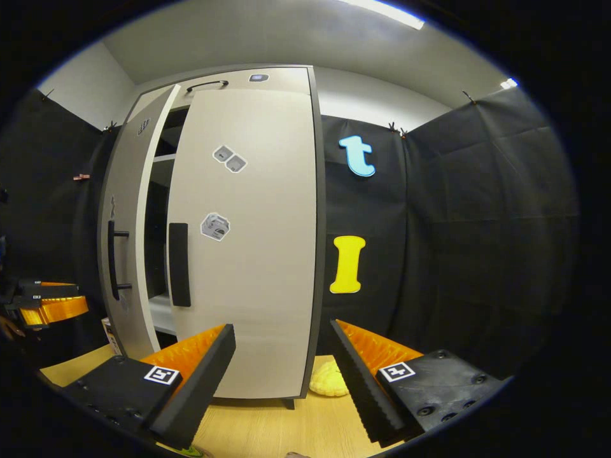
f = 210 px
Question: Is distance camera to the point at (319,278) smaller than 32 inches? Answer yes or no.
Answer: yes

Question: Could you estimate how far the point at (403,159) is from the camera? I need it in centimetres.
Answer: From where the picture was taken, the point at (403,159) is about 103.8 centimetres away.

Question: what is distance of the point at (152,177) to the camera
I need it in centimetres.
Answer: In camera coordinates, the point at (152,177) has a depth of 46.8 centimetres.

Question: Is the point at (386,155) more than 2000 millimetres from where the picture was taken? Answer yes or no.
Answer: no

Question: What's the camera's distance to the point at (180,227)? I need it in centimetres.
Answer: Measured from the camera, the point at (180,227) is 28.8 centimetres away.

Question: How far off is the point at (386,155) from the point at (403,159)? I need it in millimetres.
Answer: The direct distance between the point at (403,159) and the point at (386,155) works out to 123 millimetres.

